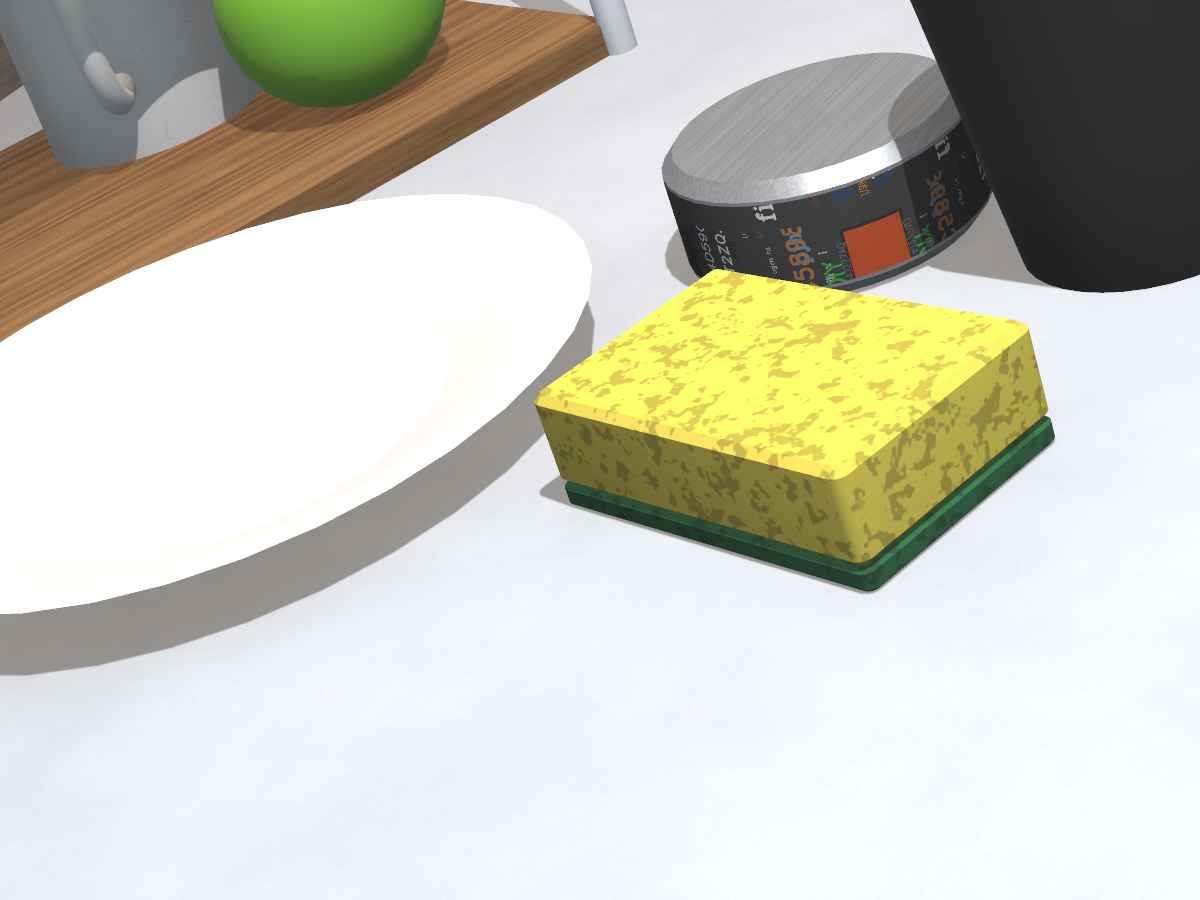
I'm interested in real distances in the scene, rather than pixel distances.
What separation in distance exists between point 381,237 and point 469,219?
0.104ft

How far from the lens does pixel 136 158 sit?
85.8 cm

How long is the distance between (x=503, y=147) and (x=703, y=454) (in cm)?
30.2

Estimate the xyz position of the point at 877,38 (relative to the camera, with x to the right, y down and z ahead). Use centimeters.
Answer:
(9.0, -13.3, 77.0)

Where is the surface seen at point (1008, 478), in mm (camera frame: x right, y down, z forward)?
(88, 6, 513)

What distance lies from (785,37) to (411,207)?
0.161 meters

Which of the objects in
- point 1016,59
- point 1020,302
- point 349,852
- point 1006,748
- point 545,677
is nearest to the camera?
point 1006,748

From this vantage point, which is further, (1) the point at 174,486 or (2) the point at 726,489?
(1) the point at 174,486

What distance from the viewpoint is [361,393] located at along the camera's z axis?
0.643 meters

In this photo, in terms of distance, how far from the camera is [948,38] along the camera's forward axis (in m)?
0.551

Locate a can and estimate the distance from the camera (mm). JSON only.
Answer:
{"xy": [827, 174], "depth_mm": 599}

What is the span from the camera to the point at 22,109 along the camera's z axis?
1.005 metres

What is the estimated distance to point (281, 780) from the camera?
498mm

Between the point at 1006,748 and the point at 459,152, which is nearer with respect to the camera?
the point at 1006,748

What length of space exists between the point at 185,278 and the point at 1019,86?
0.945ft

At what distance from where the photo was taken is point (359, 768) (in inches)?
19.39

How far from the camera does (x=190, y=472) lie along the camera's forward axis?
63.2 cm

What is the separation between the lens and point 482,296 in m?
0.659

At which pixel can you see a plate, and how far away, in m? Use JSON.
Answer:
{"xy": [267, 385], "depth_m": 0.667}
